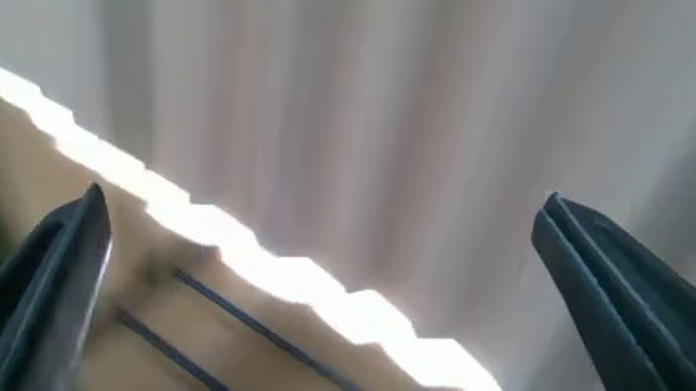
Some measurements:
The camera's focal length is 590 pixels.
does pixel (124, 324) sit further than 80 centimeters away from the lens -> Yes.
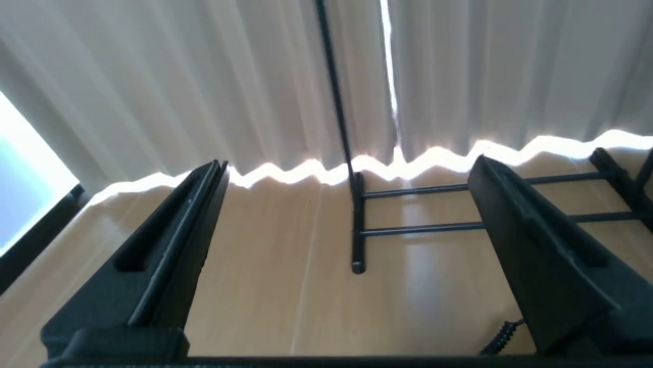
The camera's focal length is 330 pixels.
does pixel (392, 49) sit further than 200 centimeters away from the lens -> No.
